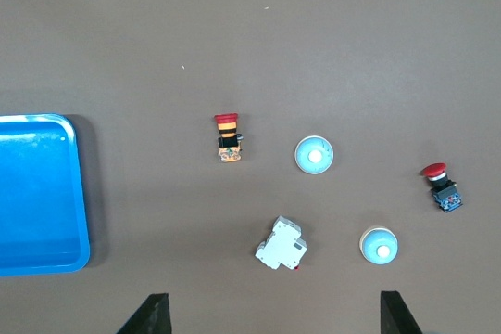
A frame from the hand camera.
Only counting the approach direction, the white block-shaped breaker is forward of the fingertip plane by 16.5 in.
